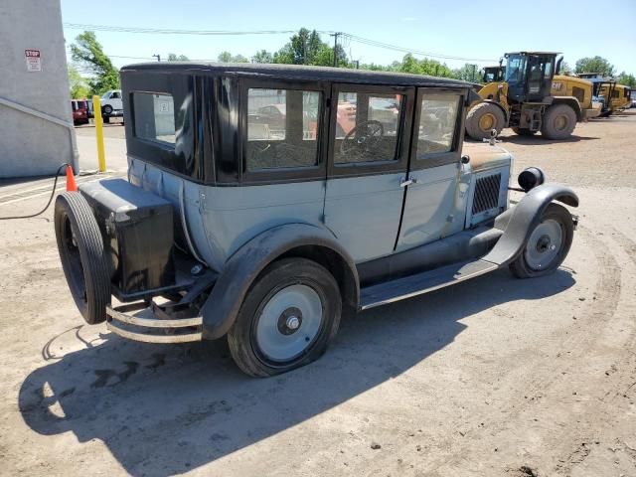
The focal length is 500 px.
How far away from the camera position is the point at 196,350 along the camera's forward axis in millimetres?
3861

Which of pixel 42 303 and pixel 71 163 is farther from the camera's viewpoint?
pixel 71 163

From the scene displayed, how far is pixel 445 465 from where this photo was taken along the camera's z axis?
272 centimetres

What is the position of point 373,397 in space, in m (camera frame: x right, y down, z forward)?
(0.36, 1.05, 3.31)

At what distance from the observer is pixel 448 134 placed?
174 inches

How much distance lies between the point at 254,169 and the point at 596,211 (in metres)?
6.90

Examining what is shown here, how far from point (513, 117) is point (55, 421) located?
18.6m

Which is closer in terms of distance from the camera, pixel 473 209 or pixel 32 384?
pixel 32 384

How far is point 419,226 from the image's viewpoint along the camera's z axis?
14.5ft

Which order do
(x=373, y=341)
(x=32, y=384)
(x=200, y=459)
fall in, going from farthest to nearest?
(x=373, y=341) → (x=32, y=384) → (x=200, y=459)

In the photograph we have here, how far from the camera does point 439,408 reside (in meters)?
3.21

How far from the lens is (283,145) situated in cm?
342

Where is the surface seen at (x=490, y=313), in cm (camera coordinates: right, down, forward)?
(157, 68, 457)

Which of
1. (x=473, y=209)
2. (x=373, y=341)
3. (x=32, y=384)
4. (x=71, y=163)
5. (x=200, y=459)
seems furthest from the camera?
(x=71, y=163)

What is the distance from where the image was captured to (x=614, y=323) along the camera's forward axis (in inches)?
172

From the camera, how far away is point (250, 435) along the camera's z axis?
116 inches

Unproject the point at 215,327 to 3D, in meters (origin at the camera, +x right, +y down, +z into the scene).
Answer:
(-0.62, 0.54, 3.05)

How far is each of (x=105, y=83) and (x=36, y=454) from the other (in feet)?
170

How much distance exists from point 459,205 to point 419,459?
8.83 ft

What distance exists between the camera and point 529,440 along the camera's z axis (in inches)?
115

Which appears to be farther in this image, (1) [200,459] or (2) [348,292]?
(2) [348,292]

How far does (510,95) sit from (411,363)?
55.0 feet

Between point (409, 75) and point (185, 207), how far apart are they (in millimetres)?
1970
